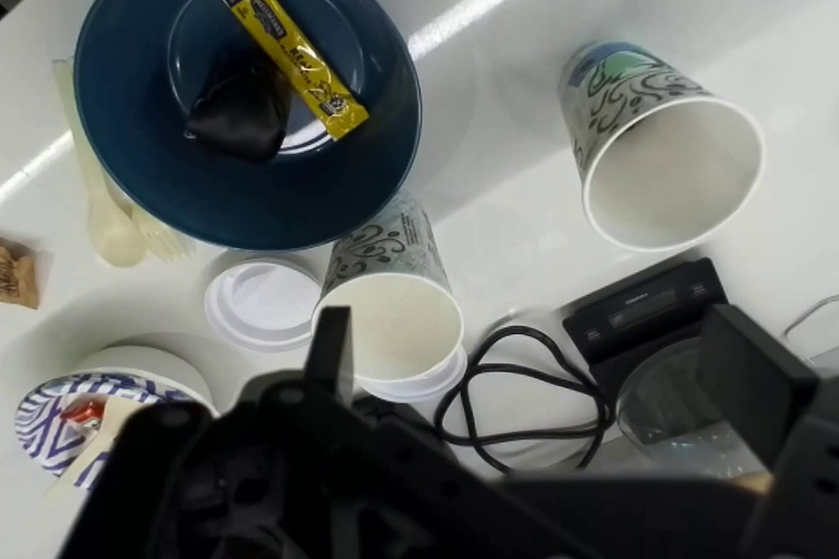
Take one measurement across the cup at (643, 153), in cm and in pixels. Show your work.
Actual size ≈ 8.3 cm
Edges: (598, 229), (689, 79)
Apparent size = sqrt((689 - 598)^2 + (229 - 79)^2) = 175 px
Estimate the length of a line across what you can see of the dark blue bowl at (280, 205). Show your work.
Actual size ≈ 17.3 cm
Edges: (76, 93), (419, 93)
Apparent size = 419 - 76 = 343 px
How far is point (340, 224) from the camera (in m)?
0.380
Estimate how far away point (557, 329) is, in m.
0.530
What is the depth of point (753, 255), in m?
0.501
